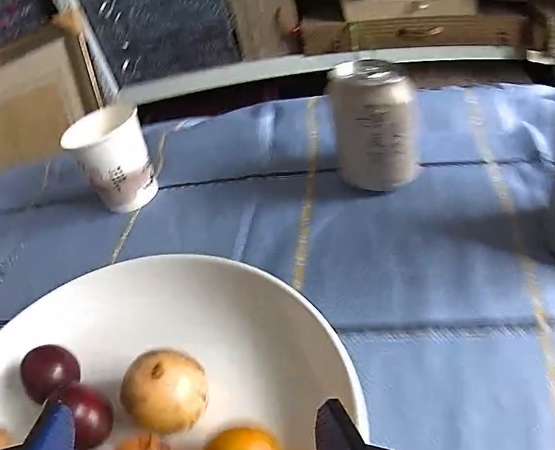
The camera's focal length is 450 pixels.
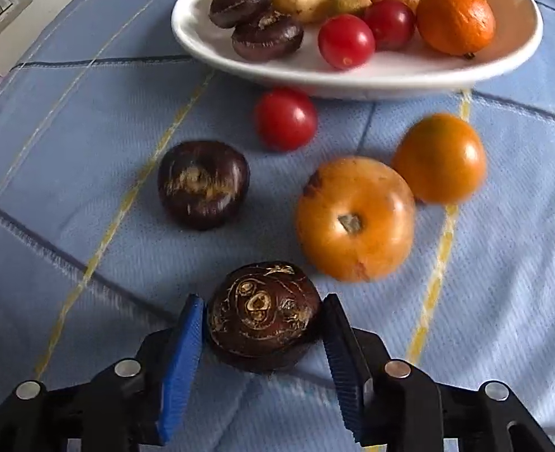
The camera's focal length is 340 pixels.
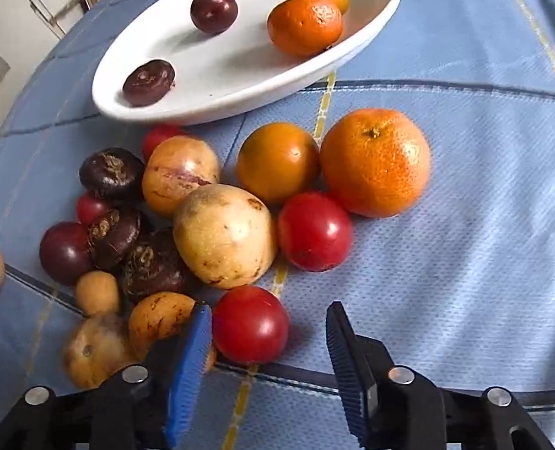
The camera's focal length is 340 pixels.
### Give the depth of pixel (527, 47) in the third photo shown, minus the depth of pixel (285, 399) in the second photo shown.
1.8 inches

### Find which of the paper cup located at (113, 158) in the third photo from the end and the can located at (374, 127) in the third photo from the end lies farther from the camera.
the paper cup

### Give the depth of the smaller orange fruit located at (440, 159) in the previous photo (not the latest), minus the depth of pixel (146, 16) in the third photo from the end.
-39.5 inches

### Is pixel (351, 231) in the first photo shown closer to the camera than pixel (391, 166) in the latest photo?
no

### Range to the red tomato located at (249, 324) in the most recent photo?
4.7 inches

